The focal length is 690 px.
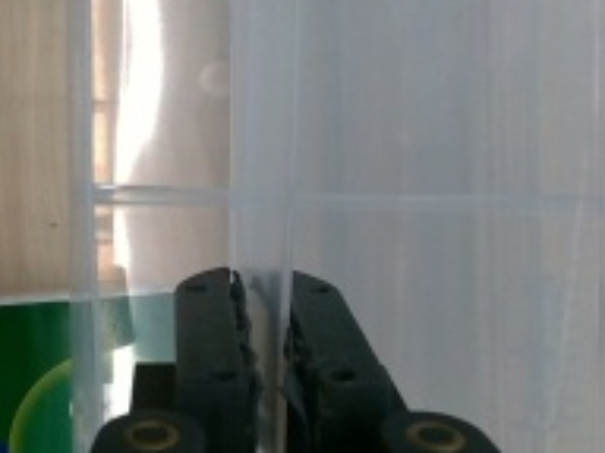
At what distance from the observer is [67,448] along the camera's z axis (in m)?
0.177

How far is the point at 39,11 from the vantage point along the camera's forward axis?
10.13 inches

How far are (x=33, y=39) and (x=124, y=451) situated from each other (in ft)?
0.750

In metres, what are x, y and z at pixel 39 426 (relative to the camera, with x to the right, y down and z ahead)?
(-0.071, 0.054, 0.173)

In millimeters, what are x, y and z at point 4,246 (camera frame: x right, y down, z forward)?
(-112, 7, 245)

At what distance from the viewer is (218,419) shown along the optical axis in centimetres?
7.7

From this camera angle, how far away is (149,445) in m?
0.067

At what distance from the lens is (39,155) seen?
0.253m

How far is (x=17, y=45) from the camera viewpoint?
0.252 metres

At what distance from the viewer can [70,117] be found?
25.6cm

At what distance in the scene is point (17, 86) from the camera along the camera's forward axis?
0.251m

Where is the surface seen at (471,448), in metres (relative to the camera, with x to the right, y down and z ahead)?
(0.017, 0.023, 0.072)

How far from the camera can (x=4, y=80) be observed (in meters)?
0.249
